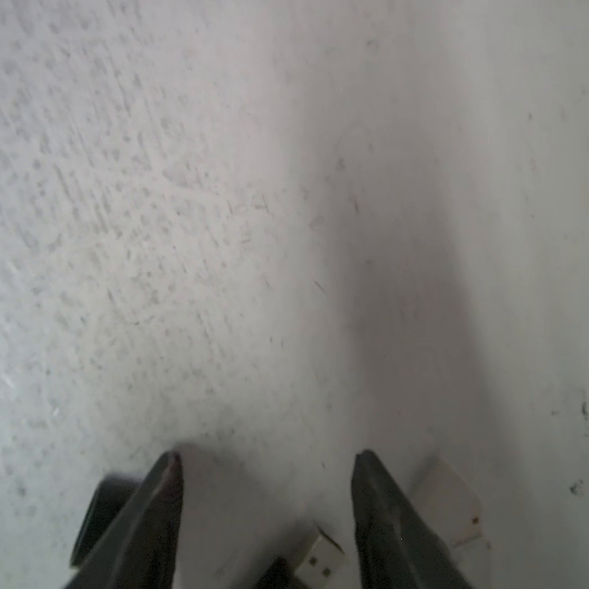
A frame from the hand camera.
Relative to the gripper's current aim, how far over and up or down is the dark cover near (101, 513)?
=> For a straight-on approach to the dark cover near (101, 513), shift the end effector 0.040 m to the left and 0.005 m down.
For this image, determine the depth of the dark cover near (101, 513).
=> The estimated depth of the dark cover near (101, 513) from the camera is 0.092 m.
